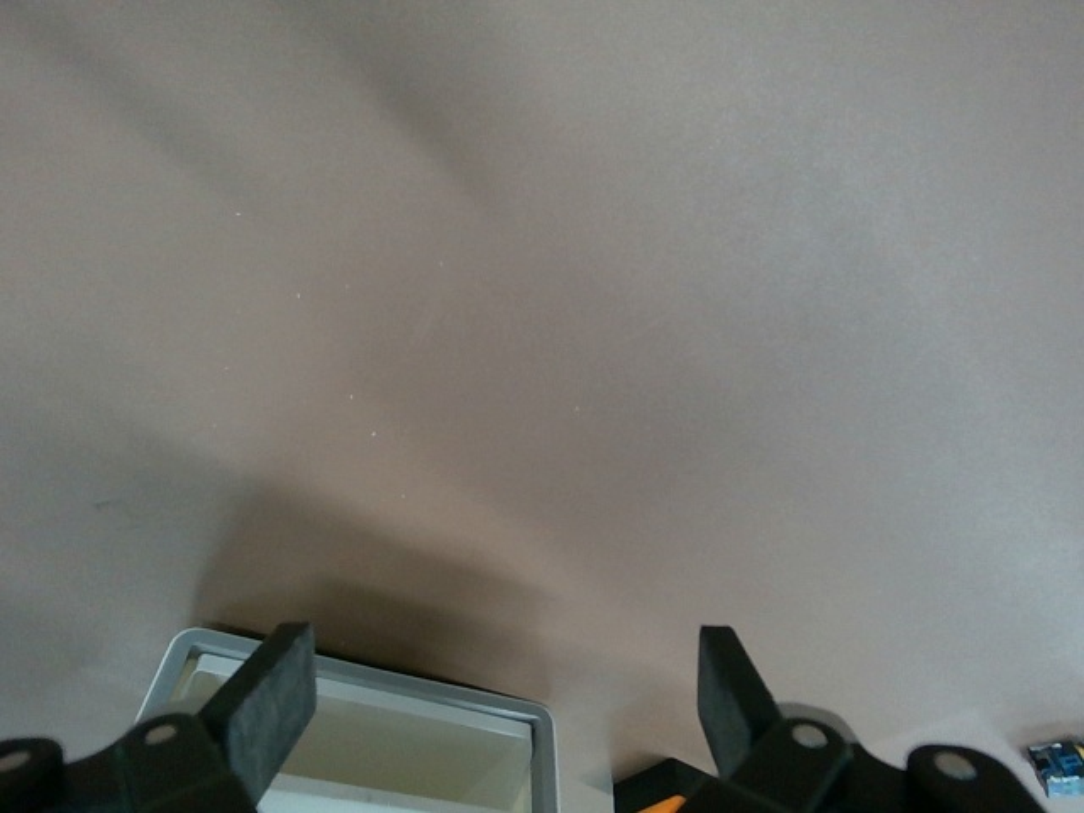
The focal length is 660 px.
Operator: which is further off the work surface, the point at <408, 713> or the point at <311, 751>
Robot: point at <311, 751>
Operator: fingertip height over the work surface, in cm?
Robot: 17.9
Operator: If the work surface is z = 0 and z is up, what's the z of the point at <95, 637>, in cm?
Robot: 0.0
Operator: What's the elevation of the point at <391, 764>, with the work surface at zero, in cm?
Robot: 3.5
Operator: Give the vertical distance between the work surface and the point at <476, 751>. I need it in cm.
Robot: 2.1
